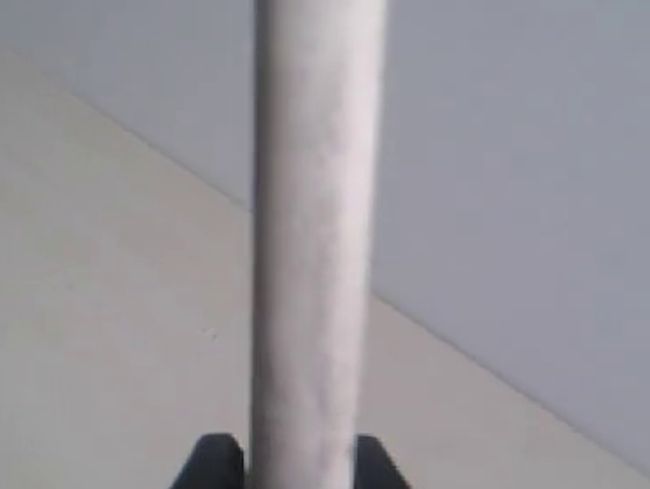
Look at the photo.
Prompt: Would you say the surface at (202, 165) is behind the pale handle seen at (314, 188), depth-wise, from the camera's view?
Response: yes

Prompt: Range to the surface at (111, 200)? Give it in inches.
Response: Relative to the camera, the surface at (111, 200) sits at a depth of 24.5in.

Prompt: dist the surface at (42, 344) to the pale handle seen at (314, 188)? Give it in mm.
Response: The distance from the surface at (42, 344) to the pale handle seen at (314, 188) is 466mm.

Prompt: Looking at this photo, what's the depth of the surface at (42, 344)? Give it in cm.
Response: Relative to the camera, the surface at (42, 344) sits at a depth of 50.6cm.

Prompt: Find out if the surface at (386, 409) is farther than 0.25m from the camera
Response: yes

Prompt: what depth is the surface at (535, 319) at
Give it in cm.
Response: In camera coordinates, the surface at (535, 319) has a depth of 54.2cm.

